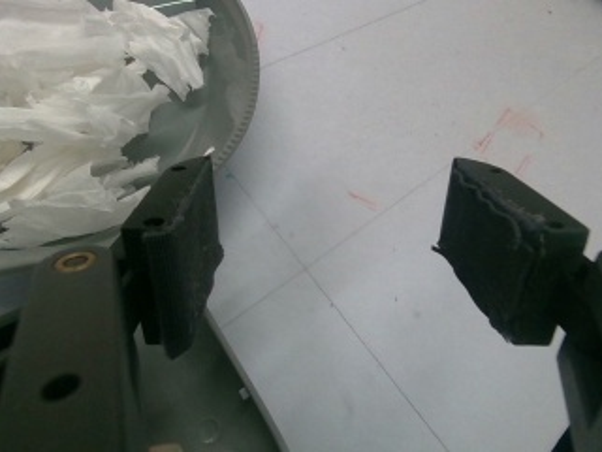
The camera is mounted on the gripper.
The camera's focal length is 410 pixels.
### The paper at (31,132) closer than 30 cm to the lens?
yes

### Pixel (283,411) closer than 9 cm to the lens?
no

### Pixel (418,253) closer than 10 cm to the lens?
no

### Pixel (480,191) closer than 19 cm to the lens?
yes

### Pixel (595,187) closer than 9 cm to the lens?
no

